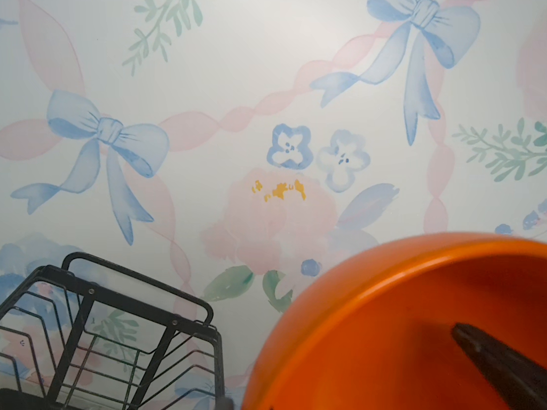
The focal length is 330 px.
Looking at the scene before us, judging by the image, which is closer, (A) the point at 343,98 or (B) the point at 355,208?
(A) the point at 343,98

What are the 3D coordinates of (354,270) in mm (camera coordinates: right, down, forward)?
(19, 15, 80)

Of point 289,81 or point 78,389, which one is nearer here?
point 289,81

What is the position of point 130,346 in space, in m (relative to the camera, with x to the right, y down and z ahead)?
(-0.219, 0.201, 0.471)

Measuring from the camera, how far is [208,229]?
1.478 ft

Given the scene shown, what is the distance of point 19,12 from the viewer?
34.3cm

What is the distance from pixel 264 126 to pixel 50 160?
0.269 meters

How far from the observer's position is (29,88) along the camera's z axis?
36.3 cm

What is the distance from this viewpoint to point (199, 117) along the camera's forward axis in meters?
0.408

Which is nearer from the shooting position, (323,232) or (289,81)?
(289,81)

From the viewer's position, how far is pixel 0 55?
13.74 inches

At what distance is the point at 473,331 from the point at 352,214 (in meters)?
0.378

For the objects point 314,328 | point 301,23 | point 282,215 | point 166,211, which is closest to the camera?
point 314,328

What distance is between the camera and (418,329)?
0.424 feet

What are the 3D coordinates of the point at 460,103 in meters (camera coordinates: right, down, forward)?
(0.238, -0.120, 0.463)

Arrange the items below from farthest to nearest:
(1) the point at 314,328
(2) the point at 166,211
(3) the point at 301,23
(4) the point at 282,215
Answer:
(4) the point at 282,215
(2) the point at 166,211
(3) the point at 301,23
(1) the point at 314,328

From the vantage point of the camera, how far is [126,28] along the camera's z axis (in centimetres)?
36.8

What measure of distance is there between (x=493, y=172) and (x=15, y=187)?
0.638 meters

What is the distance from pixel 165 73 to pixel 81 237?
229 mm

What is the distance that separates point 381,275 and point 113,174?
1.343ft

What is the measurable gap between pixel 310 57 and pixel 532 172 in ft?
1.156

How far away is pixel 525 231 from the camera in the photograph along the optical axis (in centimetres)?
53.0

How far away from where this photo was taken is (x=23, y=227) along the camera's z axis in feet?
1.323
